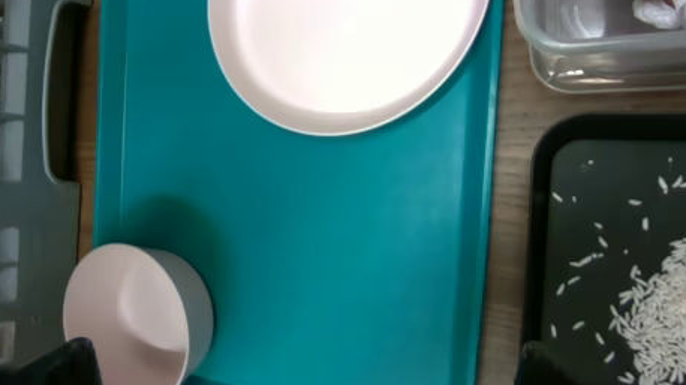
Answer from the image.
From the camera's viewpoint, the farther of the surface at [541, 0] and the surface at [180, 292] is the surface at [180, 292].
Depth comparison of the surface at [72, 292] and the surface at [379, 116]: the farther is the surface at [72, 292].
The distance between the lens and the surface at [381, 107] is 305 millimeters.
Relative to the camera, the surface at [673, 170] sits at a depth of 259 millimeters.
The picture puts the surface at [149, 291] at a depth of 369 millimeters.
